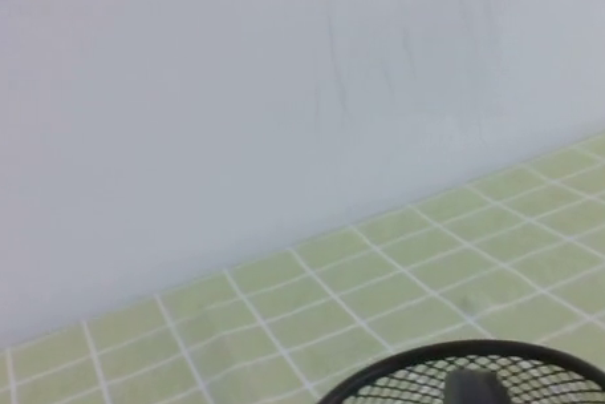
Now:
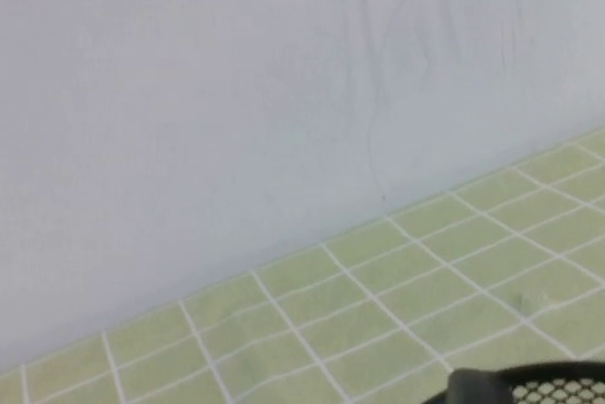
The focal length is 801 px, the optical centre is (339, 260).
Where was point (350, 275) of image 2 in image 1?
[316, 276]
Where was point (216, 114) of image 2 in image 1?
[198, 124]
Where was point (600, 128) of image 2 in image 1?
[549, 152]
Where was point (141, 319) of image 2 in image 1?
[120, 310]
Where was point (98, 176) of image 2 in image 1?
[87, 176]
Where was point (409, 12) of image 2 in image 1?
[378, 40]
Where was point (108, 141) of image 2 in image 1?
[97, 144]
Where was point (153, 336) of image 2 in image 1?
[131, 326]
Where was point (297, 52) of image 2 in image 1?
[275, 71]
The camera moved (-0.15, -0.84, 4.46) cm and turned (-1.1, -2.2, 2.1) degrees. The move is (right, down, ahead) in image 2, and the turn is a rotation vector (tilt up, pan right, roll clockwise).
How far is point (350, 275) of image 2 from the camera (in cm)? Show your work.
Match in image 1: (316, 276)
Lens distortion: small
Without the rotation = (316, 276) rotated by (1.1, 2.2, -2.1) degrees = (347, 261)
Parallax in y = 261 - 275 = -14 px
Pixels from centre = 261 - 260 = 1 px
Depth = (focal length * move down - pixels from centre * move ahead) / parallax = (801 * (-0.84) - 1 * 4.46) / (-14) = (-672.84 - 4.46) / (-14) = -677.3 / (-14) = 48.4 cm
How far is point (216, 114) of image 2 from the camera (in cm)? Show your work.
Match in image 1: (198, 124)
Lens distortion: small
Without the rotation = (198, 124) rotated by (1.1, 2.2, -2.1) degrees = (224, 114)
Parallax in x = 224 - 216 = 8 px, too small to triangulate
Estimated depth: about 47.8 cm
